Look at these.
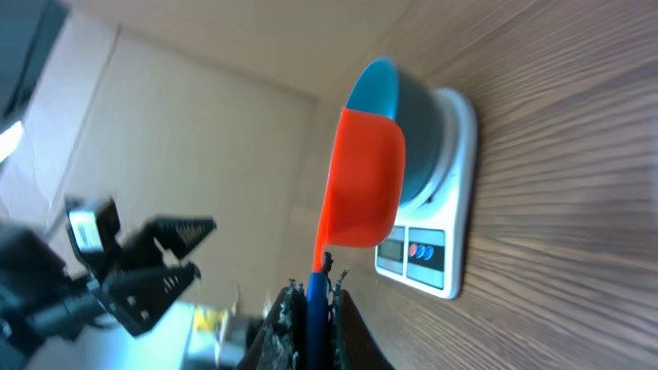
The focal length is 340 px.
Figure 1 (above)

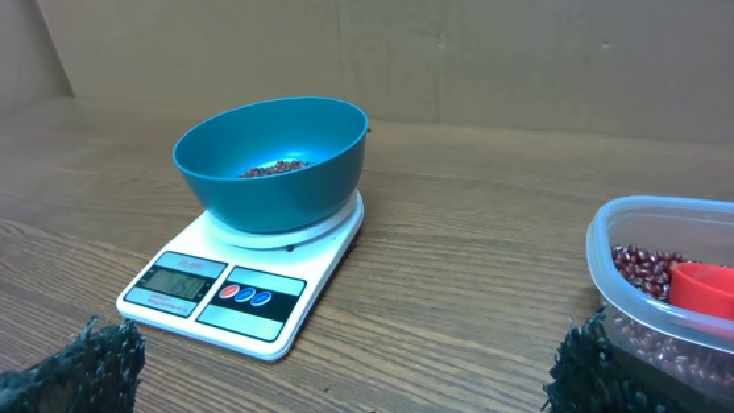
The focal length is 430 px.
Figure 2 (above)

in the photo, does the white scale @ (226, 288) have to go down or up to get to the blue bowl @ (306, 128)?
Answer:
up
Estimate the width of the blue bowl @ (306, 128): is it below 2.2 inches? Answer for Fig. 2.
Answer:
No.
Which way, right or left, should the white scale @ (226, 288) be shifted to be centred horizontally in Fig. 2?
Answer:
right
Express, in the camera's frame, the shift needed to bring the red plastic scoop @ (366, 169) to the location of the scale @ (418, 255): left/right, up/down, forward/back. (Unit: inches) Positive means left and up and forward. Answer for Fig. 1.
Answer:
-3.2, -3.2, +8.8
